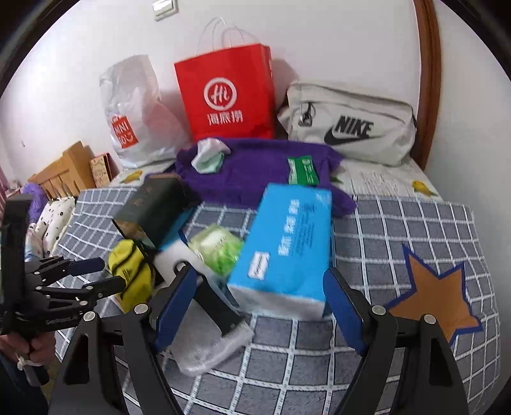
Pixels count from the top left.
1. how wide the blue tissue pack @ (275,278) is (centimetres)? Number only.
8.3
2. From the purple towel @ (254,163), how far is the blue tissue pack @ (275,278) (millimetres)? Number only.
313
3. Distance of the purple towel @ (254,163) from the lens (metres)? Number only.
0.424
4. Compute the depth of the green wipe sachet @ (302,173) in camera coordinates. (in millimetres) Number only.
361
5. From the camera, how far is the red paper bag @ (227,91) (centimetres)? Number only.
39.7
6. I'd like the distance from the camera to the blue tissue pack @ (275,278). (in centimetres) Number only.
16.2
